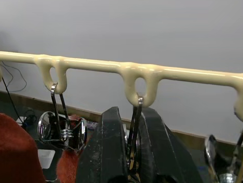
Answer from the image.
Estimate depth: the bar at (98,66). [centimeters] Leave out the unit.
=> 9.8
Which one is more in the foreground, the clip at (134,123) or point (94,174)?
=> point (94,174)
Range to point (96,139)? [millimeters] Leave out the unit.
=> 74
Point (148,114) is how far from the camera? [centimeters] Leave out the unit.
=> 8.8
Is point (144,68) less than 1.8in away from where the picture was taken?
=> no
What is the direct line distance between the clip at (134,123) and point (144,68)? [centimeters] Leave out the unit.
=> 2.5
